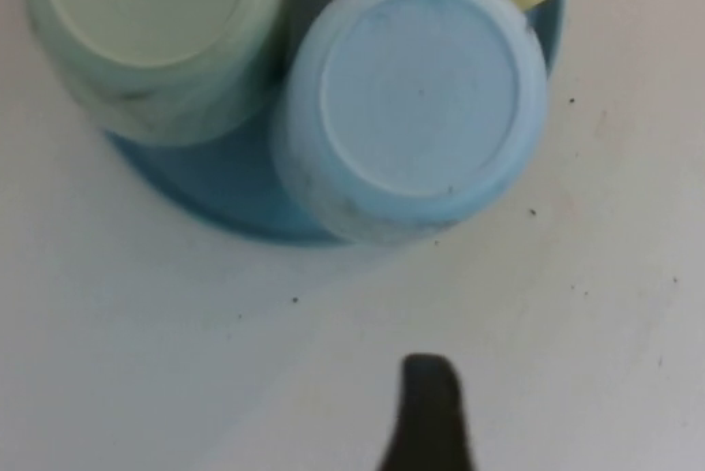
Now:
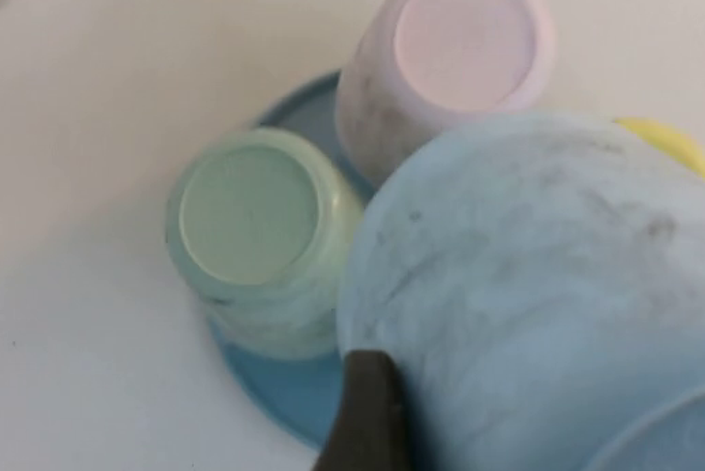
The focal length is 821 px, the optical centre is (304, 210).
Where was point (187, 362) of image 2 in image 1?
[111, 181]
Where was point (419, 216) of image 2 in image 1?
moved
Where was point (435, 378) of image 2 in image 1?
moved
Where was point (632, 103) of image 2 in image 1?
out of view
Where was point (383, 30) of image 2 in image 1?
out of view
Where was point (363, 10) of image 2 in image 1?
out of view
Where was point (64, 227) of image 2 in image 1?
out of view
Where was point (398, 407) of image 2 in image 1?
on the gripper
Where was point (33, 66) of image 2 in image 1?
out of view
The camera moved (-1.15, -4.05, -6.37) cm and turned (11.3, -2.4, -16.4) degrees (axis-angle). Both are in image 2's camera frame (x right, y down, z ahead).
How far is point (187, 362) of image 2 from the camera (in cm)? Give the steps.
Same point in image 1: (111, 181)
Lens distortion: small
Without the rotation = (111, 181) rotated by (-11.3, 2.4, 16.4) degrees = (138, 293)
Parallax in y = 293 − 362 = -69 px
Pixels from centre = 293 − 210 = 83 px
Depth = (focal length × move down − pixels from centre × move ahead) ÷ parallax = (821 × (-4.05) − 83 × (-6.37)) ÷ (-69) = (-3325.05 − (-528.71)) ÷ (-69) = -2796.34 ÷ (-69) = 40.5 cm
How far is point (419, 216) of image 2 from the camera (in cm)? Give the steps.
Same point in image 1: it moved, so can't triangulate
Estimated depth ≈ 13.3 cm
